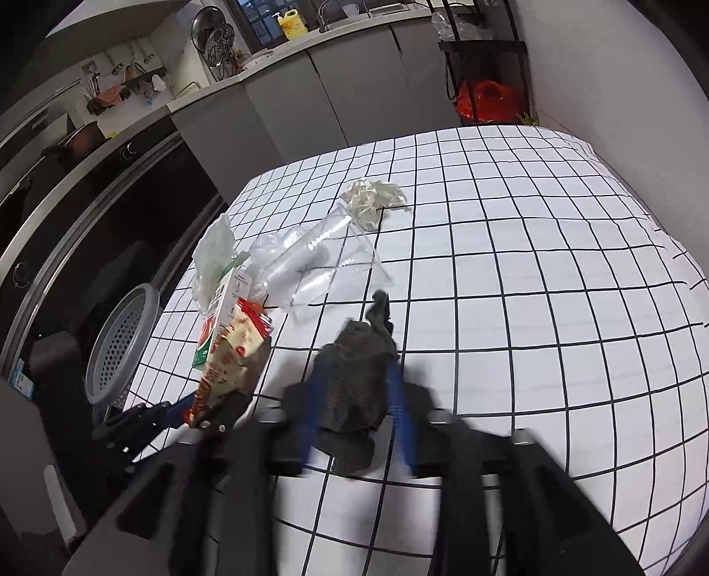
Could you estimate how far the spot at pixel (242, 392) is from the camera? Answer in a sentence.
The depth of the spot at pixel (242, 392) is 7.3 inches.
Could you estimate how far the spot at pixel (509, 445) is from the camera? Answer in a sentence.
The depth of the spot at pixel (509, 445) is 2.7 inches.
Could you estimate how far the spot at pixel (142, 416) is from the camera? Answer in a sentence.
The depth of the spot at pixel (142, 416) is 5.6 inches.
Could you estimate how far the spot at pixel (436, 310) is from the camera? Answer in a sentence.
The depth of the spot at pixel (436, 310) is 8.2 inches.
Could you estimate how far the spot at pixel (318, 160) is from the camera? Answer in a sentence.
The depth of the spot at pixel (318, 160) is 19.4 inches.
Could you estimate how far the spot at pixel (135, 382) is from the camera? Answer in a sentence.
The depth of the spot at pixel (135, 382) is 11.3 inches.
